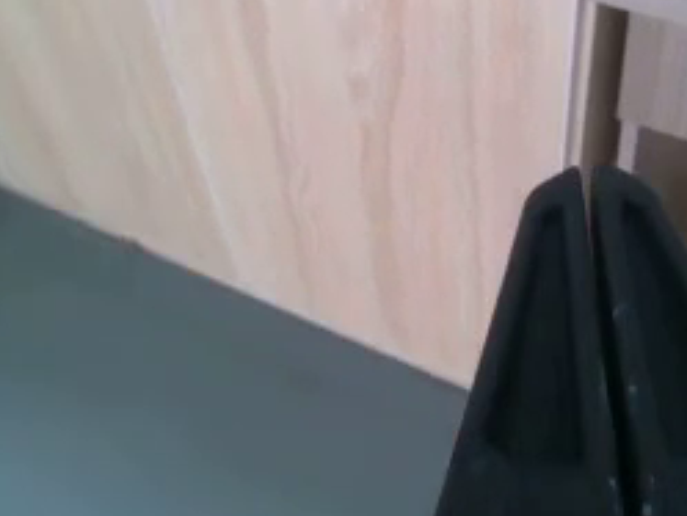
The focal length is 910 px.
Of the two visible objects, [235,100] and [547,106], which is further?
[235,100]

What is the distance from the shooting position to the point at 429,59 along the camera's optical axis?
742 mm

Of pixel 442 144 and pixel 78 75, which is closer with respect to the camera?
pixel 442 144

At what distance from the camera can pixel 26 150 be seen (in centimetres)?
117.3

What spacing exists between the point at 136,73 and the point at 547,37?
45.2 cm

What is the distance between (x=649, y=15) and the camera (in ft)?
2.04

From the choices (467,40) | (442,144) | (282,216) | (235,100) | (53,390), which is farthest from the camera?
(53,390)

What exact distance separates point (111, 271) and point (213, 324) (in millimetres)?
163

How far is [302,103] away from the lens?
852 mm

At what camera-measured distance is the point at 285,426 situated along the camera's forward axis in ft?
3.56

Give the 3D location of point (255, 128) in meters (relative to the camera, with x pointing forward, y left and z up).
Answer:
(0.913, 0.084, 0.128)

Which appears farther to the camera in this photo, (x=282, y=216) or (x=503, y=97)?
(x=282, y=216)

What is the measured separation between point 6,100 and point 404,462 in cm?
61.6

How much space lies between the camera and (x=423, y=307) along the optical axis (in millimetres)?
993

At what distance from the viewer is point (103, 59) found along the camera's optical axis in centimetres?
95.7

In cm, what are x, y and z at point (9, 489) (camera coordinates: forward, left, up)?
(107.6, 36.1, -25.5)

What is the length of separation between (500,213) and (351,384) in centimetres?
37.0

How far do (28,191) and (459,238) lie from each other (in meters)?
0.64

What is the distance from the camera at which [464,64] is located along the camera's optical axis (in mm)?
726

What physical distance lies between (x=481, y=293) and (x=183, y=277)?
46.0 cm

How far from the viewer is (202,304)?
3.924 ft

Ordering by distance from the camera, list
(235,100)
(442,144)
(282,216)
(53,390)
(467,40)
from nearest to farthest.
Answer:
(467,40), (442,144), (235,100), (282,216), (53,390)

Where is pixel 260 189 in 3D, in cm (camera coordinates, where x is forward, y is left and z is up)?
(98.0, 8.4, 7.3)
